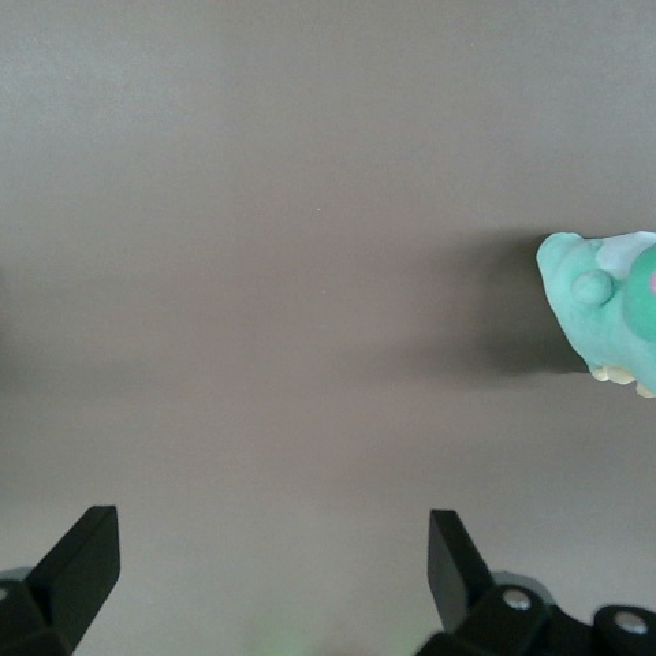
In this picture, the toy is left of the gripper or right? right
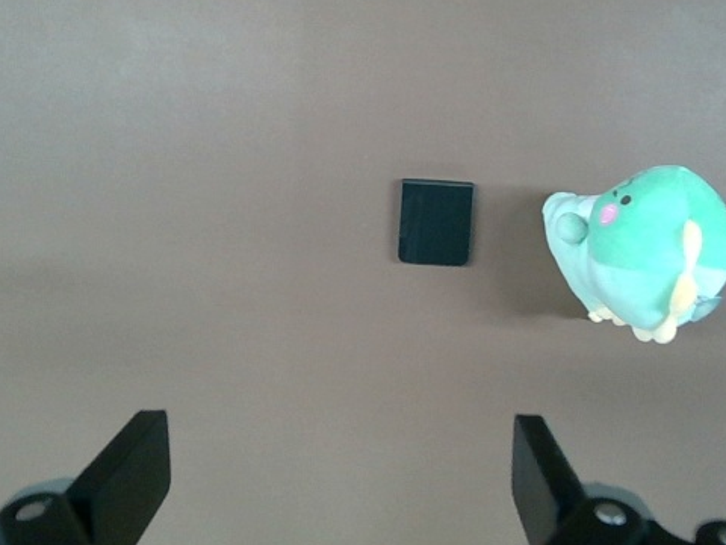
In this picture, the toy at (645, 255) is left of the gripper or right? right
